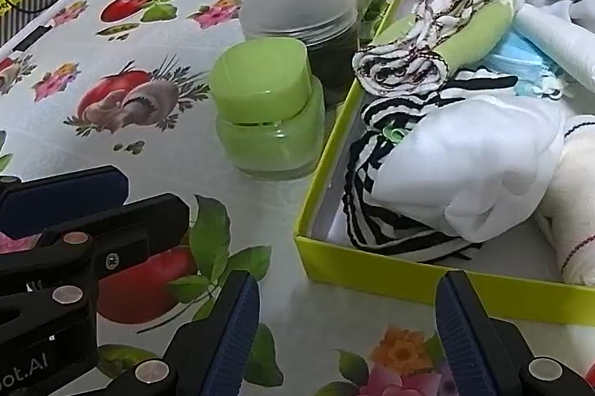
(1) Compared with the green jar, is the lime-yellow box at x=513, y=297 on the right or the left in the picture?
A. left
B. right
Solution: B
(2) The green jar is the target. Which way does the white cloth at x=476, y=163 have to move in the image to reach it, right or left?
A. right
B. left
Solution: B
(3) Is the green jar narrow enough to fit between gripper fingers opened all the way to 4.7 inches?
A. No
B. Yes
Solution: B
